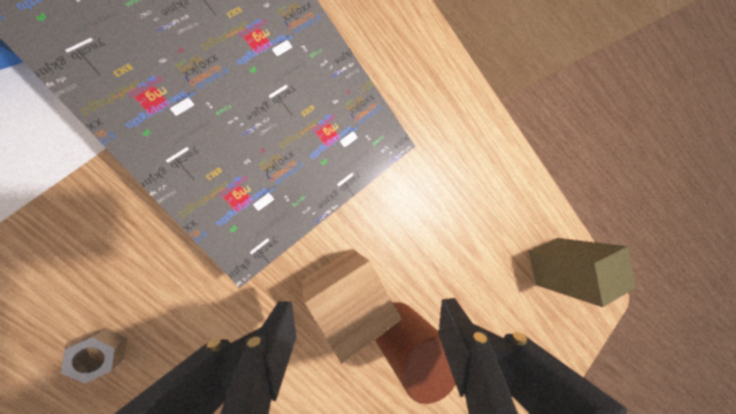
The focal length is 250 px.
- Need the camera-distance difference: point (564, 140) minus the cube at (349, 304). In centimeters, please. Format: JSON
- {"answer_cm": 138.8}
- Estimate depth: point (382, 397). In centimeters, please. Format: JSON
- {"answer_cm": 17.8}
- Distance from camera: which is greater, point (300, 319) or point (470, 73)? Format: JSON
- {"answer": "point (470, 73)"}
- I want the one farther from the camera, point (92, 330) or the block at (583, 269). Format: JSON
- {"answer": "block at (583, 269)"}
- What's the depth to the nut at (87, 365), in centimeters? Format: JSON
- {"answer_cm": 12.7}
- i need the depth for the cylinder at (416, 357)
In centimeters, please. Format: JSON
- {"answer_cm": 12.8}
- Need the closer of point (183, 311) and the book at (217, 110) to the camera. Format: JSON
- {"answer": "book at (217, 110)"}
